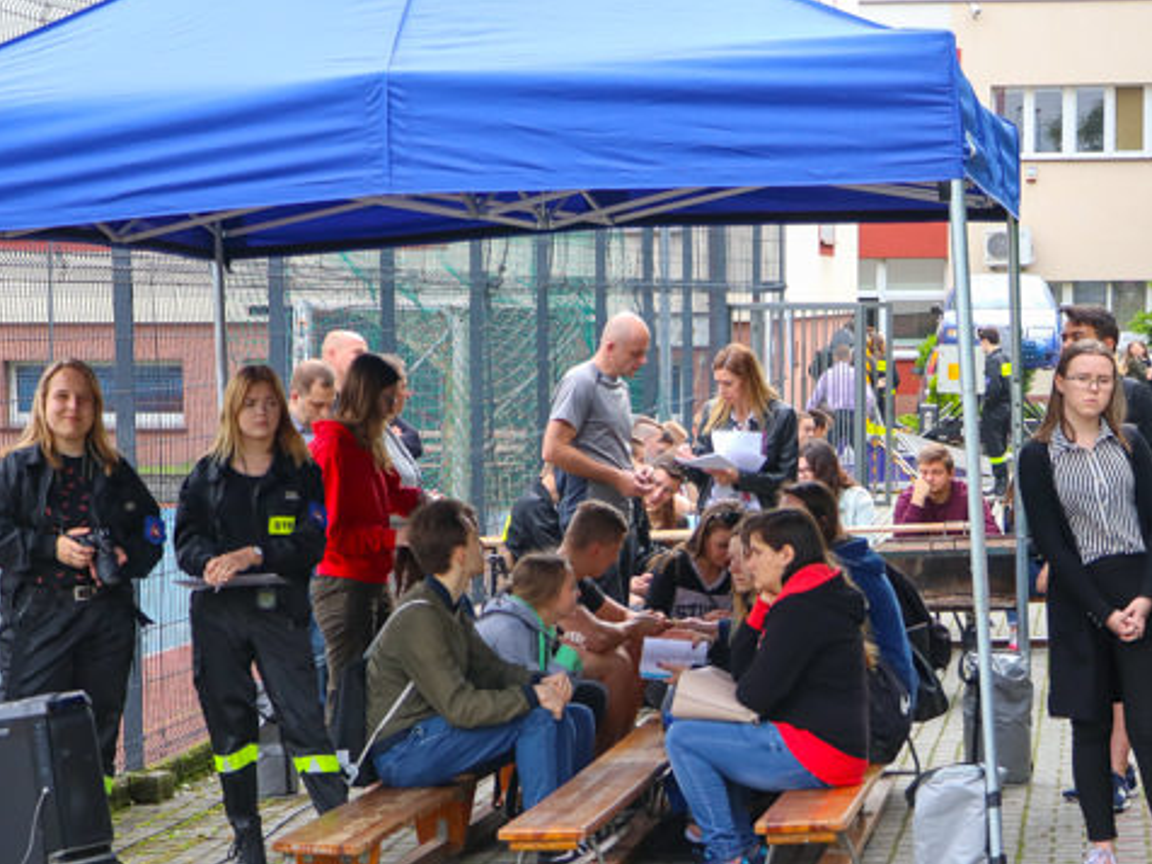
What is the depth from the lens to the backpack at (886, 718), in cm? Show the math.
Edge pixels: (876, 659), (878, 764)
True span across the view ≈ 38.0 cm
Span in the image = √((878 − 876)² + (764 − 659)²) = 105 px
Focal length ≈ 2390 px
Depth = focal length × true span ÷ span in the image = 2390 × 38.0 ÷ 105 = 865.0 cm
